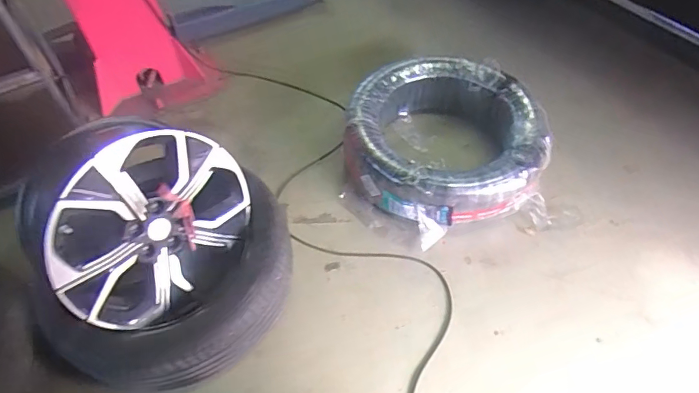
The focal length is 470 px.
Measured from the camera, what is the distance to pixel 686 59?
1.787 m

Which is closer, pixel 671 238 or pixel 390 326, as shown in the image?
pixel 390 326

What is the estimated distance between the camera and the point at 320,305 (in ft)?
4.709

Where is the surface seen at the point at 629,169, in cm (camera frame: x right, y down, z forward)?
(110.2, -10.5, 183.6)

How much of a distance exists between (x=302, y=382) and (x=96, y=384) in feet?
1.752

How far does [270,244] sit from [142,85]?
1225 mm

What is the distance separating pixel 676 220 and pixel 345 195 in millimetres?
1171

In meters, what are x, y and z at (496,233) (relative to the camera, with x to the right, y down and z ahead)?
(0.496, 0.126, 1.577)

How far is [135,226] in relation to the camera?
1110mm

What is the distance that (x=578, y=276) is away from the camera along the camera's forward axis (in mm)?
1465

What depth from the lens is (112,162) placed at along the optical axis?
3.293 ft

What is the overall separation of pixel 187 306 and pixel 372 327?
1.730 feet

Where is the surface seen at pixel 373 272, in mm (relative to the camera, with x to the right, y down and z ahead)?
(77, 243, 1503)

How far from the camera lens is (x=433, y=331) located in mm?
1365

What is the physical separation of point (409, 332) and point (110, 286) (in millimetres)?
805

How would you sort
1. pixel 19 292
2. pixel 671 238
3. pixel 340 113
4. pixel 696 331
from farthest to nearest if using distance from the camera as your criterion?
pixel 340 113 > pixel 671 238 > pixel 696 331 > pixel 19 292

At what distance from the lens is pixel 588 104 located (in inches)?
77.93

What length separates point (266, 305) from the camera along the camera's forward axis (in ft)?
4.102

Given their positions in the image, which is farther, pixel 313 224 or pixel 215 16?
pixel 215 16

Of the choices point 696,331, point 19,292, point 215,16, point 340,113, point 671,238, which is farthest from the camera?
point 215,16

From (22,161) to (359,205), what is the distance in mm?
1263

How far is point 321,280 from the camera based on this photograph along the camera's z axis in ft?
4.896
